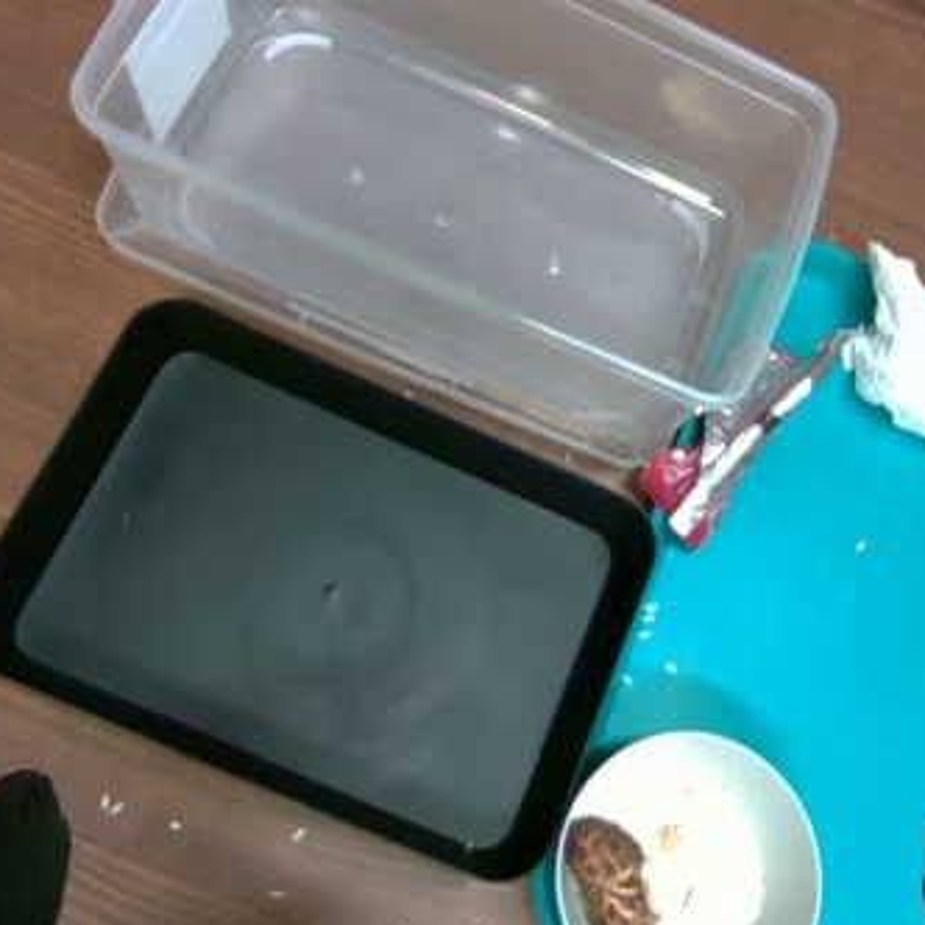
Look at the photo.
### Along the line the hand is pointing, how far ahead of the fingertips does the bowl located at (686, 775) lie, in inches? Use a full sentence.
The along-axis distance from the fingertips to the bowl located at (686, 775) works out to 10.3 inches.

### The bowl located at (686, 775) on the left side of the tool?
no

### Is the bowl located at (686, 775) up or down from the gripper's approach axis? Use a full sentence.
To aim directly at the bowl located at (686, 775), the end effector must shift, in its own frame, down.

